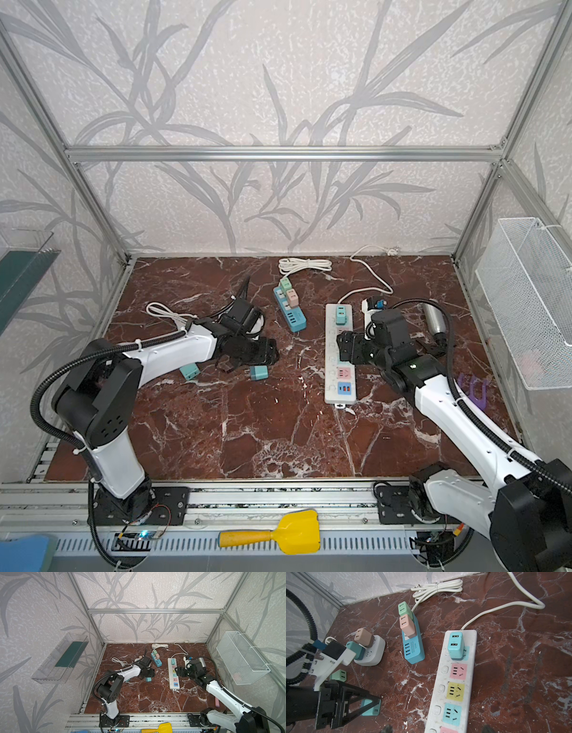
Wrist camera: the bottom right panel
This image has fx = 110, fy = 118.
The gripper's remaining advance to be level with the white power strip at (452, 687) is 13 centimeters.
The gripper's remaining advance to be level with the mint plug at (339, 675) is 27 centimeters.
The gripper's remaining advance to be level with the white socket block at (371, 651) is 28 centimeters.
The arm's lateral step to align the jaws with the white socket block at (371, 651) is 21 centimeters to the left.
